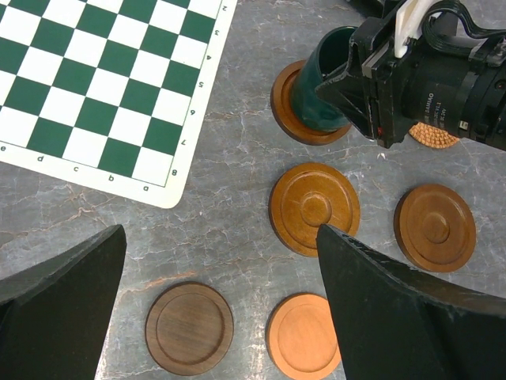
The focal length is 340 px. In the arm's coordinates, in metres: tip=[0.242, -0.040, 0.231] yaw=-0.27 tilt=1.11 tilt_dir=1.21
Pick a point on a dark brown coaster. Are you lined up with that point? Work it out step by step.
Dark brown coaster: at (190, 320)
Where the gripper would land if lowered vertically: (184, 255)
Offset right in the picture ~ 0.007 m
Offset up in the picture ~ -0.064 m
Picture right, in the arm's axes = (cos(yaw), sin(yaw)) = (cos(-0.27), sin(-0.27)) = (0.964, -0.267)
Picture up, in the arm's axes = (-sin(yaw), cos(yaw)) = (0.267, 0.964)
Move = offset right * picture right + offset up * picture up = 0.007 * (0.964, -0.267) + (-0.064) * (0.267, 0.964) = (-0.010, -0.064) m
New position = tip + move = (0.242, -0.040) + (-0.010, -0.064) = (0.232, -0.104) m
Distance to move = sqrt((-0.010)**2 + (-0.064)**2) = 0.065 m
Lined up (within 0.02 m)? 0.065 >= 0.02, so no
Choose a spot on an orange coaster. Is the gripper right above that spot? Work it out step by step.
Orange coaster: at (302, 343)
Where the gripper would land if lowered vertically: (184, 255)
Offset right in the picture ~ 0.127 m
Offset up in the picture ~ -0.092 m
Picture right, in the arm's axes = (cos(yaw), sin(yaw)) = (cos(-0.27), sin(-0.27)) = (0.964, -0.267)
Picture up, in the arm's axes = (-sin(yaw), cos(yaw)) = (0.267, 0.964)
Move = offset right * picture right + offset up * picture up = 0.127 * (0.964, -0.267) + (-0.092) * (0.267, 0.964) = (0.098, -0.123) m
New position = tip + move = (0.242, -0.040) + (0.098, -0.123) = (0.340, -0.163) m
Distance to move = sqrt(0.098**2 + (-0.123)**2) = 0.157 m
Lined up (within 0.02 m)? 0.157 >= 0.02, so no
